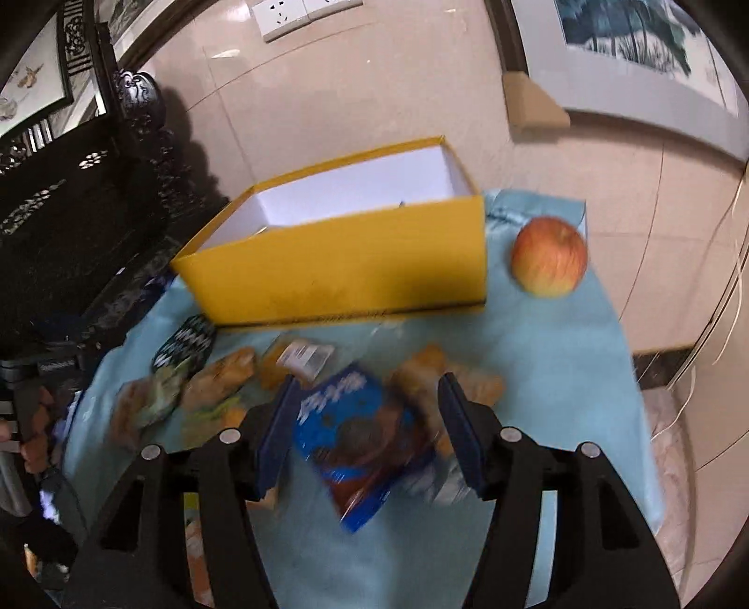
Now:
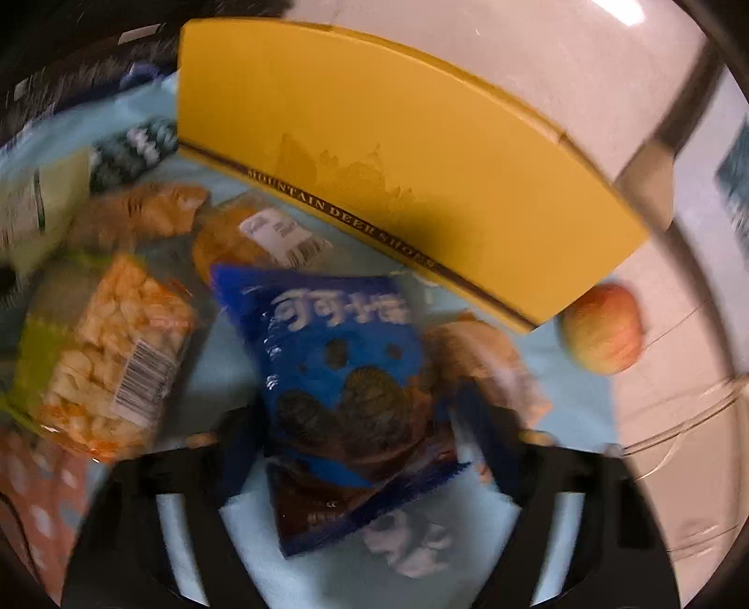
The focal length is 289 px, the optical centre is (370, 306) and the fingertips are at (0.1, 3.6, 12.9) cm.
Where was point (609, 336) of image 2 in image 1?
[539, 266]
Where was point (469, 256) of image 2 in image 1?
[406, 295]
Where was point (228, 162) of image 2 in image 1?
[251, 324]
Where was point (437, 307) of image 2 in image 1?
[408, 333]
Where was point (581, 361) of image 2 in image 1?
[542, 295]
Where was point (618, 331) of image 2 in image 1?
[543, 258]
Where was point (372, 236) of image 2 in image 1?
[351, 317]
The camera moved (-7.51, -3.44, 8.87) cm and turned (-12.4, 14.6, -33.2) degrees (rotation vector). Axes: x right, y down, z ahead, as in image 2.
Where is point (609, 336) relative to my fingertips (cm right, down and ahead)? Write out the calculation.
Match in image 1: (539, 266)
Lens distortion: too large to triangulate
Depth by eye ≈ 15.7 cm
Right of the camera ≈ 17.5 cm
Down from the camera ≈ 2.2 cm
Offset = (right, down, depth) − fingertips = (17.5, 2.2, 15.7) − (0.1, 3.6, 12.9) = (17.4, -1.4, 2.8) cm
Would the fingertips close on that exact spot? no
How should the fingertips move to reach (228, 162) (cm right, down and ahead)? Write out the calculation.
Match in image 1: (251, 324)
Lens distortion: too large to triangulate
Depth by eye ≈ 17.3 cm
Right of the camera ≈ -10.4 cm
Down from the camera ≈ -10.5 cm
Offset = (right, down, depth) − fingertips = (-10.4, -10.5, 17.3) − (0.1, 3.6, 12.9) = (-10.5, -14.1, 4.4) cm
Would the fingertips close on that exact spot? no
